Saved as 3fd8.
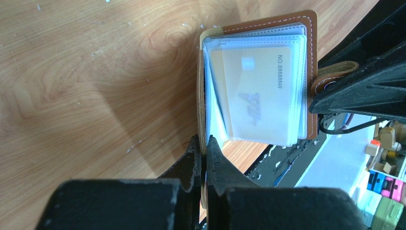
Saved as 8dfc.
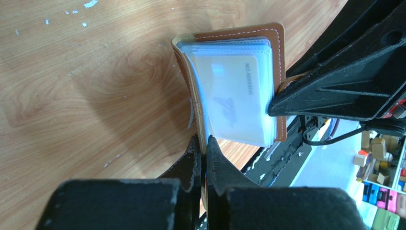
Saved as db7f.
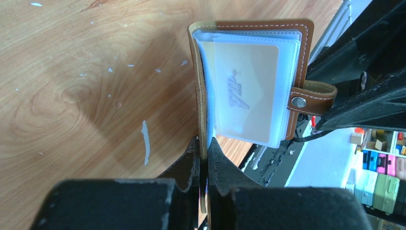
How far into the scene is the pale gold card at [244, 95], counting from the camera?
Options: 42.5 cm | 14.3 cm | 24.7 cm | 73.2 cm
14.3 cm
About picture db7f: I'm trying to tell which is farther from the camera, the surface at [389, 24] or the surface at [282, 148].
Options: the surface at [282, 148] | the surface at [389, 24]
the surface at [282, 148]
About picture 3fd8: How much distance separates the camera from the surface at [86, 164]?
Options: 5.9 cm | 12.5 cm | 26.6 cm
12.5 cm
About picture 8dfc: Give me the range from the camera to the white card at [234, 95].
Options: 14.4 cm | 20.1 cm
14.4 cm
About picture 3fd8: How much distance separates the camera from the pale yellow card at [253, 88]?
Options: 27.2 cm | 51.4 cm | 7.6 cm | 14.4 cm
14.4 cm
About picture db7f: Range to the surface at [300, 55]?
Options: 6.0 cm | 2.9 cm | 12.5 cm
12.5 cm
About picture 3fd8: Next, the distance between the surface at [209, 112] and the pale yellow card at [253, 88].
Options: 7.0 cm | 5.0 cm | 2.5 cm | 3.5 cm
3.5 cm
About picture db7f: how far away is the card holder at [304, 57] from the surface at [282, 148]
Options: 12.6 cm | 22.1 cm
22.1 cm
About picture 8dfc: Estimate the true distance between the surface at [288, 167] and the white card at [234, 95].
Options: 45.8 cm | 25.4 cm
25.4 cm
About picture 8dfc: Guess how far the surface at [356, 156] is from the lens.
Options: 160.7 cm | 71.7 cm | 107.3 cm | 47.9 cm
71.7 cm
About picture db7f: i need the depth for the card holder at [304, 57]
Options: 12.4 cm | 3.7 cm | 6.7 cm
12.4 cm
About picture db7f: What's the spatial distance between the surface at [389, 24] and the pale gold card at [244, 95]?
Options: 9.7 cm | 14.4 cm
9.7 cm
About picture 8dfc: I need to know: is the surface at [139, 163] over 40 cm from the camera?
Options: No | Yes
No
